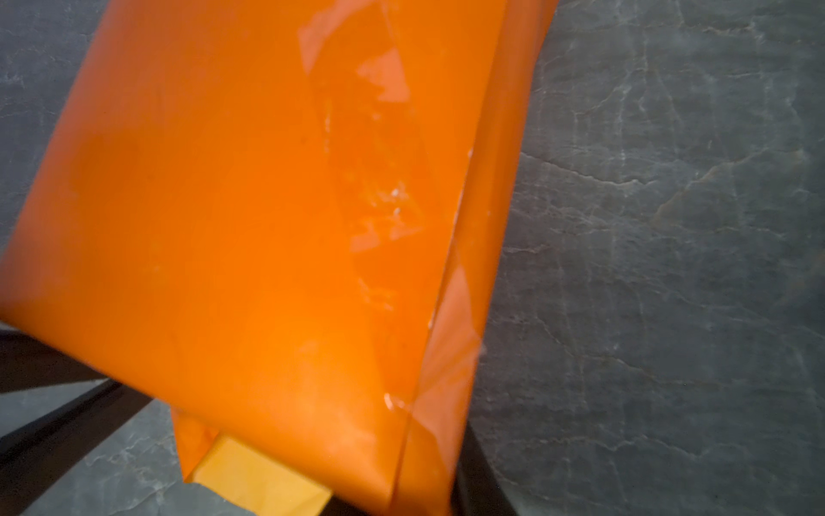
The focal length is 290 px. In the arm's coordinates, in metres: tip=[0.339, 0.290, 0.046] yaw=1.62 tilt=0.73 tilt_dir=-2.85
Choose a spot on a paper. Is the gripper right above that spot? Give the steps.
Paper: at (245, 201)
Spot straight below the gripper: (430, 390)
Offset right in the image ≈ -0.022 m
Offset up in the image ≈ 0.049 m
Image right, in the arm's axes = (cos(yaw), sin(yaw)) = (cos(1.62), sin(1.62)) = (-0.049, 0.999)
Image up, in the arm's axes = (-sin(yaw), cos(yaw)) = (-0.999, -0.049)
Move = offset right × image right + offset up × image up = -0.022 × (-0.049, 0.999) + 0.049 × (-0.999, -0.049) = (-0.048, -0.024) m
New position = tip + move = (0.339, 0.290) + (-0.048, -0.024) = (0.291, 0.266) m
Length of the move = √((-0.048)² + (-0.024)²) = 0.054 m
Lined up (within 0.02 m)? 0.054 ≥ 0.02, so no
